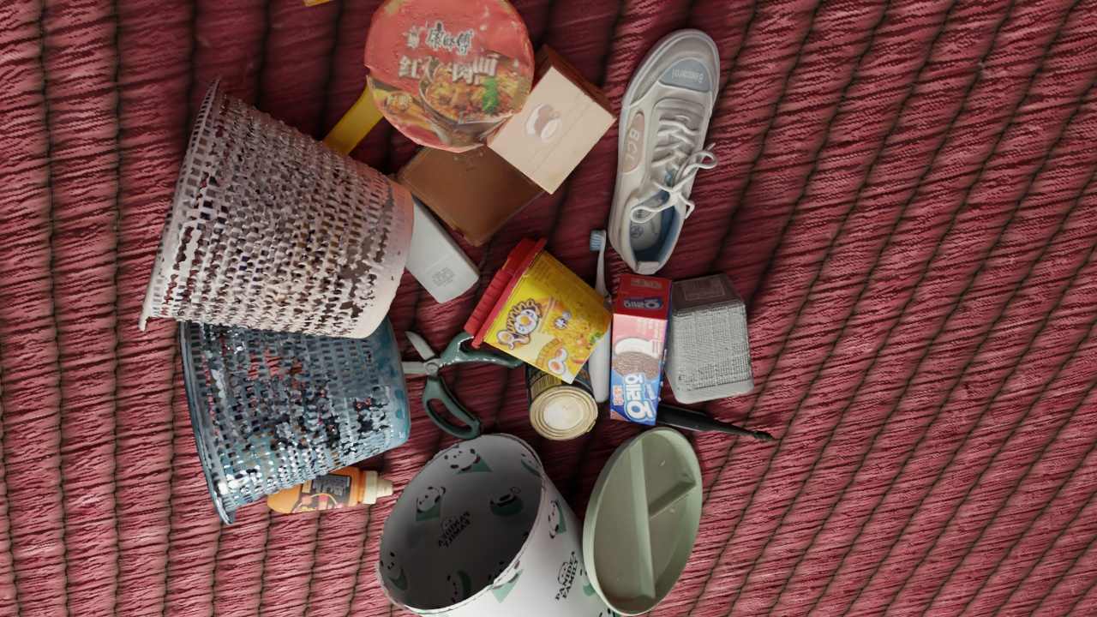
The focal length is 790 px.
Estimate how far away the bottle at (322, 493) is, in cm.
97.1
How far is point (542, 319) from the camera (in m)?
0.761
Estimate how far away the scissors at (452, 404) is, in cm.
91.7
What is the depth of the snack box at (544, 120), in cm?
73.5
